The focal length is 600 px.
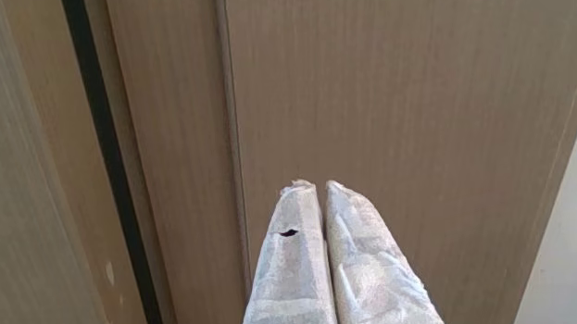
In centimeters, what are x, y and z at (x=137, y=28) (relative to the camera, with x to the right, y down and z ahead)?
(-8.1, -7.1, 33.1)

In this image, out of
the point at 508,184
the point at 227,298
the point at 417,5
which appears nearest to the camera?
the point at 417,5

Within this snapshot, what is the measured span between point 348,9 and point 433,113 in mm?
77

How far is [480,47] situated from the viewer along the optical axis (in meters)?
0.324

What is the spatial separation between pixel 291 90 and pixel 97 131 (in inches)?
4.77

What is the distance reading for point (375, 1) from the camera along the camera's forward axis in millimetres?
311

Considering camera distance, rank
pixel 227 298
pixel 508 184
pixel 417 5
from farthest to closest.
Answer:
pixel 227 298, pixel 508 184, pixel 417 5

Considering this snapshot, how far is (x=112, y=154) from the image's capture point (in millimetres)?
374

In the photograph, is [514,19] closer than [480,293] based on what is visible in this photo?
Yes

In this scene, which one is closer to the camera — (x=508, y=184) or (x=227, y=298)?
(x=508, y=184)

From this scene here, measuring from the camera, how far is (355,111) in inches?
13.50

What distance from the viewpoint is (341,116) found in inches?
13.58

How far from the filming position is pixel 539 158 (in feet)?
1.183

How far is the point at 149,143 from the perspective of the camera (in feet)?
1.218

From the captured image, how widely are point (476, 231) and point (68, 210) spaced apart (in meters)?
0.248

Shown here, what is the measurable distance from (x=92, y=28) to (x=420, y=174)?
8.01 inches

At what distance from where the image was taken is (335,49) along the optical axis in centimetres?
32.4

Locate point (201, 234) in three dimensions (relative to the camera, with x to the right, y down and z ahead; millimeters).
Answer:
(-60, 50, 410)

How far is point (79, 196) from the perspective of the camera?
0.326 metres

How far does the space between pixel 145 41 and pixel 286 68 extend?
0.078 m

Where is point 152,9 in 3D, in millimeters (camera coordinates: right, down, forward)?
(-71, -79, 324)

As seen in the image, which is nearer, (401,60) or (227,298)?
(401,60)

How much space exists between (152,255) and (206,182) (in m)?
0.078
